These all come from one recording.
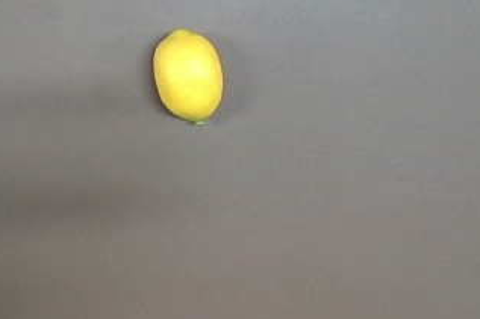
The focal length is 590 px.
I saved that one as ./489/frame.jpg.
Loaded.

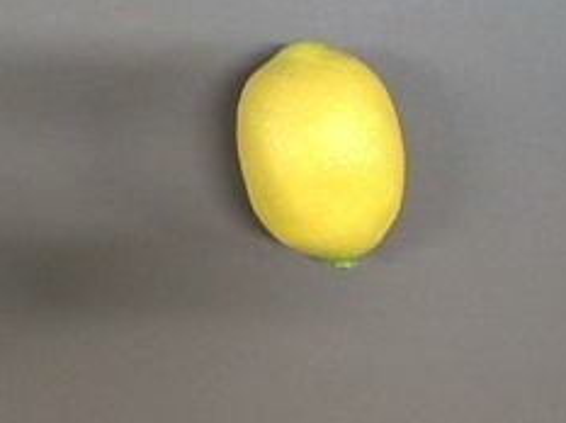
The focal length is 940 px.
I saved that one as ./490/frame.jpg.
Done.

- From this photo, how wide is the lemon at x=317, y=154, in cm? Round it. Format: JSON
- {"result_cm": 6}
